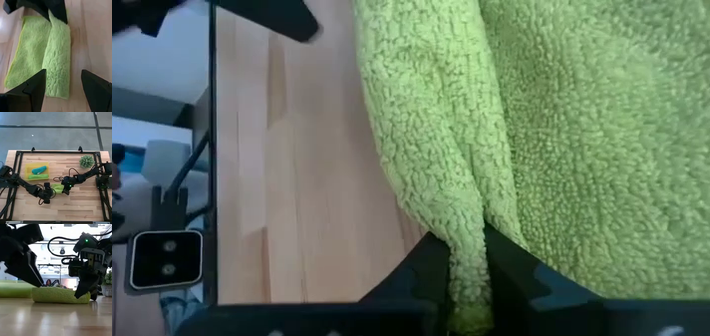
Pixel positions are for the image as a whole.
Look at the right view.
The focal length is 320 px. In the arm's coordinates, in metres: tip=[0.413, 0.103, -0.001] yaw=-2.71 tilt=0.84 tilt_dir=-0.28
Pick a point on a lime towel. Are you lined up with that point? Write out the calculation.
Lime towel: pixel (470, 262)
Spot straight below the gripper: (472, 236)
Offset right in the picture ~ 0.016 m
Offset up in the picture ~ -0.006 m
Picture right, in the arm's axes = (cos(yaw), sin(yaw)) = (cos(-2.71), sin(-2.71)) = (-0.908, -0.418)
Picture up, in the arm's axes = (-sin(yaw), cos(yaw)) = (0.418, -0.908)
Move = offset right * picture right + offset up * picture up = 0.016 * (-0.908, -0.418) + (-0.006) * (0.418, -0.908) = (-0.017, -0.001) m
Goal = tip + move = (0.413, 0.103) + (-0.017, -0.001) = (0.396, 0.102) m
Distance to move = sqrt((-0.017)**2 + (-0.001)**2) = 0.017 m
Lined up (within 0.02 m)? 0.017 < 0.02, so yes
